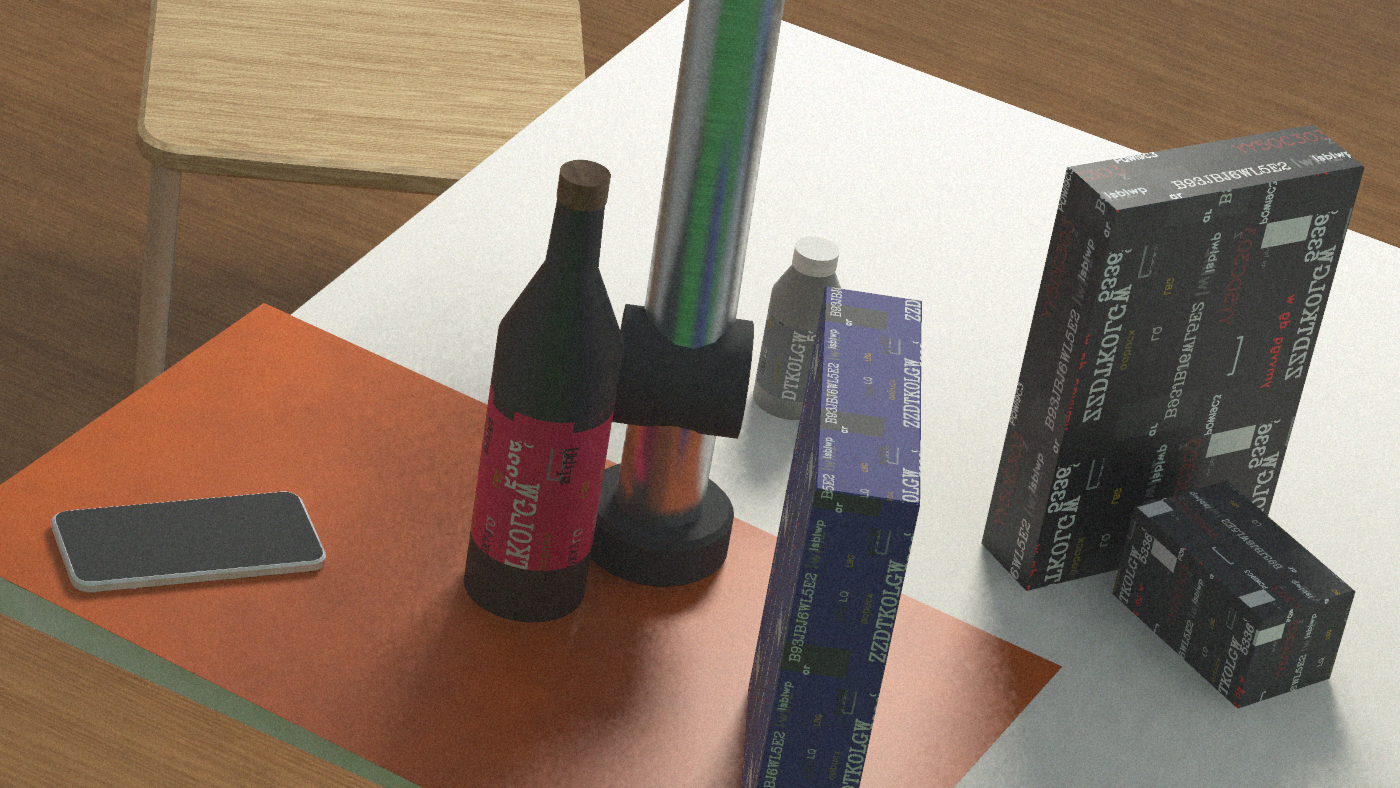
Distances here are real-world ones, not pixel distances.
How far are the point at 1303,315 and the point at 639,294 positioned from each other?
494mm

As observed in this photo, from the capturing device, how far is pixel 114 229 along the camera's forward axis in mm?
4419

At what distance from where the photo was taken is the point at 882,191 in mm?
2899

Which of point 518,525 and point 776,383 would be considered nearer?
point 518,525

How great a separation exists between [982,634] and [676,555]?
0.201m

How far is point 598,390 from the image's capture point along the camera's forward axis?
2.312 meters

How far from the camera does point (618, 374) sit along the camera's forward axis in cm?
233.0

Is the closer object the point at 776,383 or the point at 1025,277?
the point at 776,383

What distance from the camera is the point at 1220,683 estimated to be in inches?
95.90

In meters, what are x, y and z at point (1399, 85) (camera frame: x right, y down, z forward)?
(0.931, -0.411, 5.173)

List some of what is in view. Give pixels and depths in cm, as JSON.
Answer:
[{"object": "phone", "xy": [187, 541], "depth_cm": 240.1}, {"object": "bottle", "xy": [548, 420], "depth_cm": 231.3}]

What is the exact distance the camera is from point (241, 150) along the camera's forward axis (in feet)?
12.162

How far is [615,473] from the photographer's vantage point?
2.481 metres

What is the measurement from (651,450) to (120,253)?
2.073 meters

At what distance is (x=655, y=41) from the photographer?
304.2 centimetres

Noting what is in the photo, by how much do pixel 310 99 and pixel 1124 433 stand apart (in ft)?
5.009

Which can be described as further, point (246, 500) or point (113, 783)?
point (113, 783)

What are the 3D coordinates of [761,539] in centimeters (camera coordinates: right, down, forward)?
(4.0, 9.4, 250.5)
